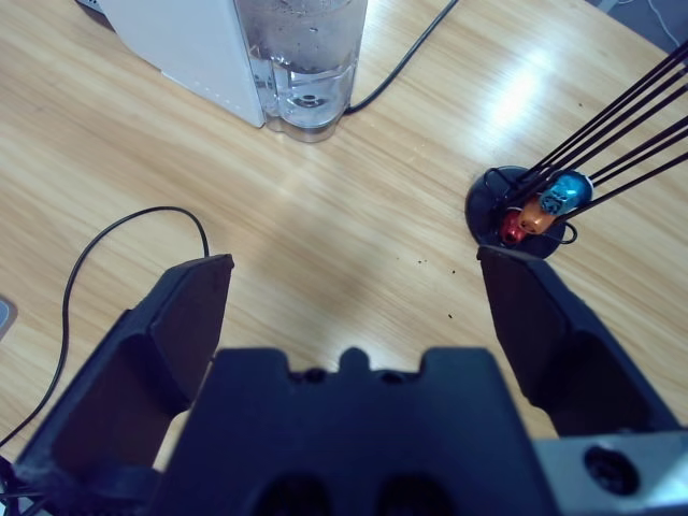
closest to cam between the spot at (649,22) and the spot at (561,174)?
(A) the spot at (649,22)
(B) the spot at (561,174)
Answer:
(B)
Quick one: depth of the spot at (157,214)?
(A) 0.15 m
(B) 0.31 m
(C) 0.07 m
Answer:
(B)
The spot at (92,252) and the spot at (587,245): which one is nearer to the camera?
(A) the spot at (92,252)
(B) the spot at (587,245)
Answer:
(A)
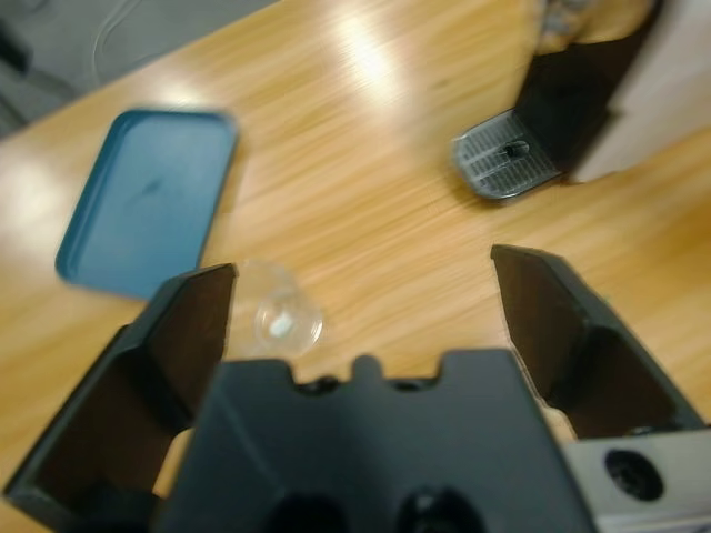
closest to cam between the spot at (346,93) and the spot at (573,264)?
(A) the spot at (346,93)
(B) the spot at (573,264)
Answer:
(B)
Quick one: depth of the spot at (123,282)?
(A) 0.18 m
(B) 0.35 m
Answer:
(B)
